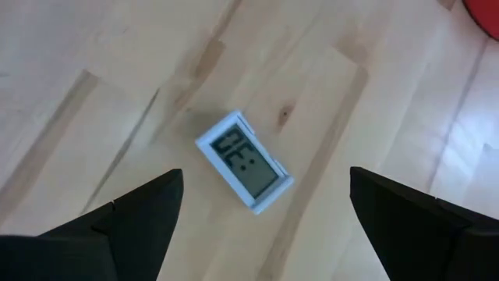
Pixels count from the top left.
If the grey digit display is moved to line up with the still gripper, must that move be to the right?
yes
does the small digital clock sit more than 1 cm away from the gripper's straight-ahead line?
yes
Does forward motion of 2.7 cm put the gripper's fingertips on the near side of the point level with the grey digit display?
yes
